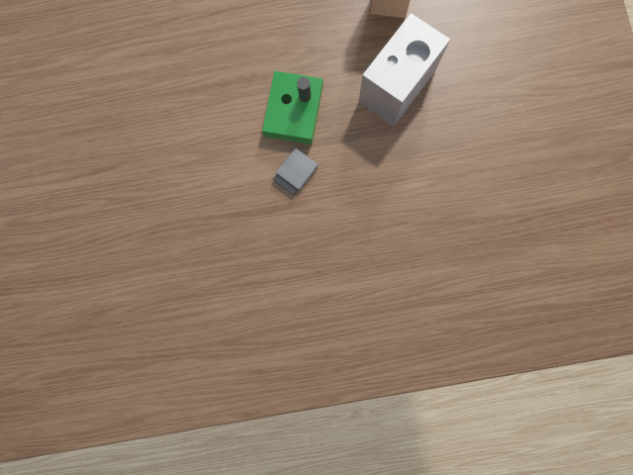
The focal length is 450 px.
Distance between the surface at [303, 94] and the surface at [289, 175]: 9 cm
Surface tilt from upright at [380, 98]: 0°
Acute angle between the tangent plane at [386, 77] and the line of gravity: 90°
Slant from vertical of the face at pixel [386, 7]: 0°
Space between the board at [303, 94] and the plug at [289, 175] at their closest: 1 cm
